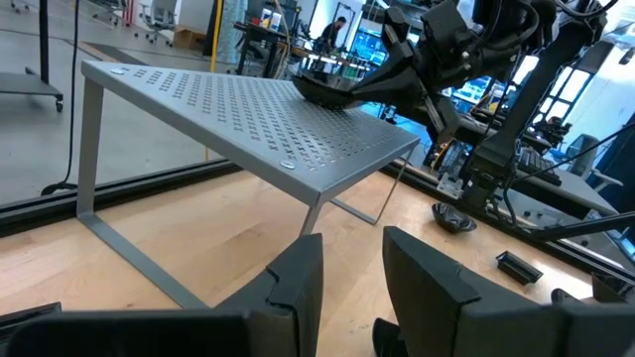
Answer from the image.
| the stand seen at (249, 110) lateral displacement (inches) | 3 left |
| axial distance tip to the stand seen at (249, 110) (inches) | 7 |
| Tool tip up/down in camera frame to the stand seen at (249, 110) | up |
